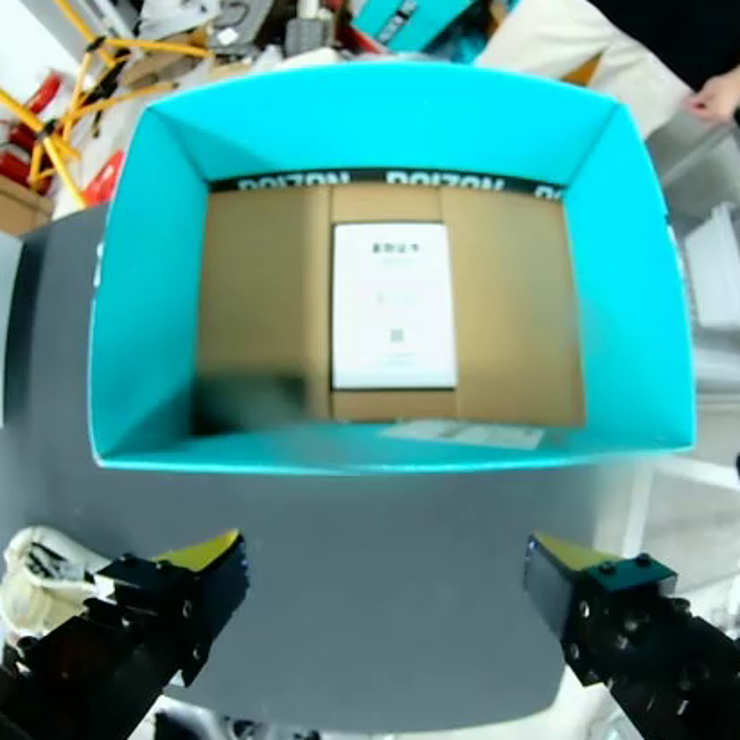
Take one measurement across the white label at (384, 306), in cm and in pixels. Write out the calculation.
True size ≈ 11.1 cm
Edge pixels: (333, 306), (451, 306)
Size in pixels = 451 − 333 = 118 px
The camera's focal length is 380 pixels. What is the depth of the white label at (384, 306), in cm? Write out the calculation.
Depth = focal length × true size ÷ size in pixels = 380 × 11.1 ÷ 118 = 35.7 cm
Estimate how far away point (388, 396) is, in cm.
34.5
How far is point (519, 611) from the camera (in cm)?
35.0
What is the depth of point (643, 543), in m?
0.350
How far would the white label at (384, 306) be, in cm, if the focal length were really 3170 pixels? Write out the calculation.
Depth = focal length × true size ÷ size in pixels = 3170 × 11.1 ÷ 118 = 298.2 cm
